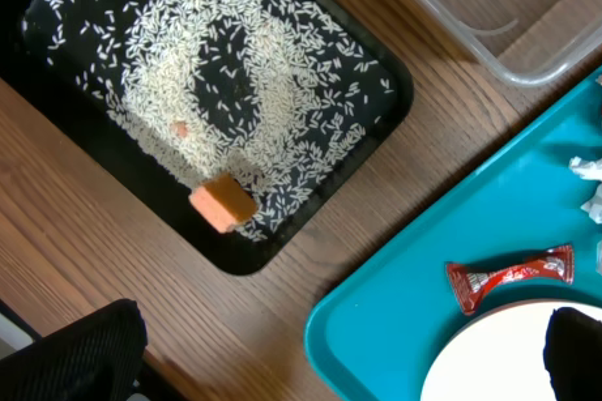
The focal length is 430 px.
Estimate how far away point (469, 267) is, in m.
0.31
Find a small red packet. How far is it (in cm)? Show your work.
Pixel: (549, 264)
Edges: (453, 290), (574, 270)
Size in the image = sqrt((574 - 453)^2 + (290 - 270)^2) = 123 px
Real size: about 8.6 cm
Depth = focal length * real size / size in the image = 430 * 8.6 / 123 = 30.1 cm
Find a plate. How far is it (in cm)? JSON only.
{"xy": [489, 367], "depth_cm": 32.5}
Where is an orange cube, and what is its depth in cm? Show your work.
Pixel: (223, 204)
Edges: (203, 183), (242, 221)
Size in the image = sqrt((242 - 203)^2 + (221 - 183)^2) = 54 px
Real size: about 3.7 cm
Depth = focal length * real size / size in the image = 430 * 3.7 / 54 = 29.5 cm
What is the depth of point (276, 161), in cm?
31.2
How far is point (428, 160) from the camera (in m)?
0.30
